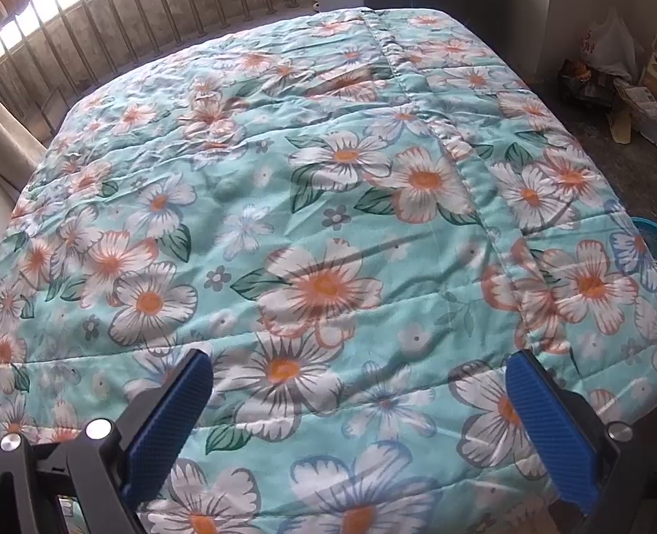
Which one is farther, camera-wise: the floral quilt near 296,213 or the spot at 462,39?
Farther: the spot at 462,39
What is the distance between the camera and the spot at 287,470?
That's 6.0 in.
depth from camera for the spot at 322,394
Its depth is about 6.8 in.
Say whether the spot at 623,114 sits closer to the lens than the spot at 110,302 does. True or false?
False
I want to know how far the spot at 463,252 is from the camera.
That's 8.0 in.
